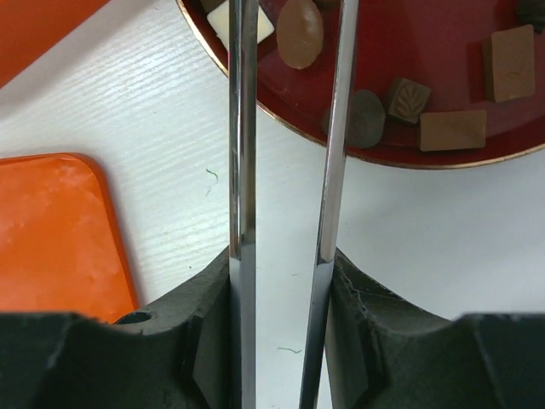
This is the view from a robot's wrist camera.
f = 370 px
Guess how far the red plate at (421, 36) is from the lens. Close to 20.6 cm.
What would a ruler say the chocolate at (508, 47) is, lengthwise? It's about 3.5 cm long.
Work out how far the chocolate at (508, 47) is from the camera's viewpoint. Depth: 19.3 cm.
